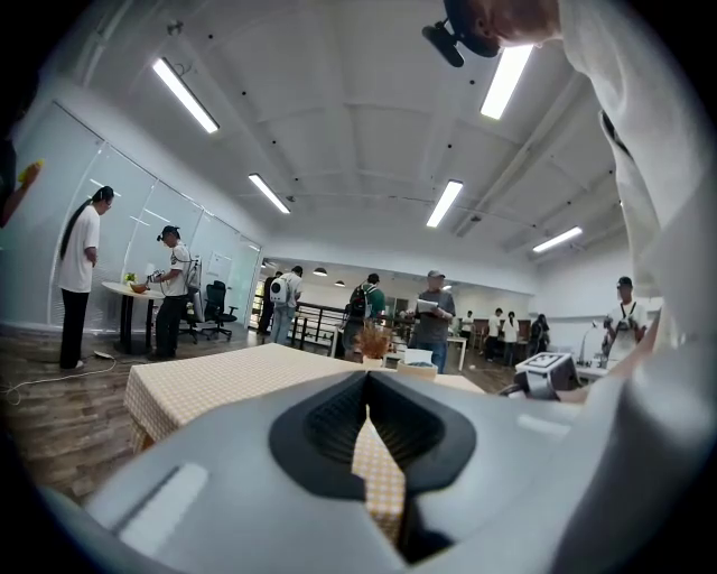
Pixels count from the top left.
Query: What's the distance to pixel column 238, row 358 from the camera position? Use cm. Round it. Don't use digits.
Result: sixty centimetres
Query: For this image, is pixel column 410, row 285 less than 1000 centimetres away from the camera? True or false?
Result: true
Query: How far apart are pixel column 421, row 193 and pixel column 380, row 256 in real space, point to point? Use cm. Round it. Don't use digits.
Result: one hundred sixty-nine centimetres
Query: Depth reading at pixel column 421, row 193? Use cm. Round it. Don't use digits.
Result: three hundred eighteen centimetres
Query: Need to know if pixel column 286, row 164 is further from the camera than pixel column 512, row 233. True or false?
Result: false
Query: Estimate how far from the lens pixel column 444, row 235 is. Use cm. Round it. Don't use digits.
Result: four hundred one centimetres
